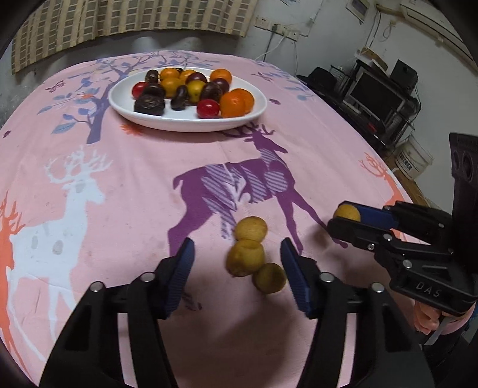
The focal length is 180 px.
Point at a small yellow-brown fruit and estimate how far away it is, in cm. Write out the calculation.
Pixel: (244, 260)
Endpoints: (227, 257), (264, 259)
Size in pixels = sqrt((264 - 227)^2 + (259 - 257)^2) = 37 px
True size ≈ 2.6 cm
Depth = focal length * true size / size in pixels = 180 * 2.6 / 37 = 12.6 cm
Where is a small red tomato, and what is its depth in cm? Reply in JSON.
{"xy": [208, 108], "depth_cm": 21.8}
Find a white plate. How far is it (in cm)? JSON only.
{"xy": [185, 120], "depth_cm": 17.5}
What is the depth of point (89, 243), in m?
0.110
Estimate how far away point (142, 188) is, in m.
0.153
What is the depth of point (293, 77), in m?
0.544
